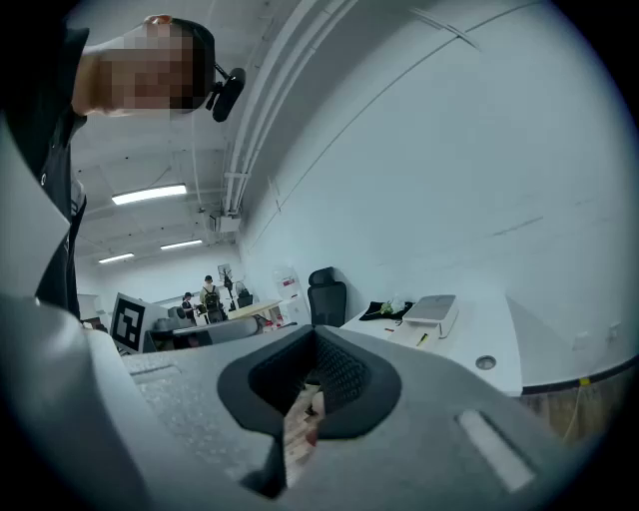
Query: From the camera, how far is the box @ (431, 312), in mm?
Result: 553 millimetres.
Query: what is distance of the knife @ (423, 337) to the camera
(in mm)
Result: 509 millimetres.
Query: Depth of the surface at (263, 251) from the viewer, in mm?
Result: 3014 millimetres.
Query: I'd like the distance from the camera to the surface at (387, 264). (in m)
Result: 0.985 metres.
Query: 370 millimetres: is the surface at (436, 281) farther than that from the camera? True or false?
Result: True.
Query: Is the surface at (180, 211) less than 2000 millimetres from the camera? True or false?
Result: False.
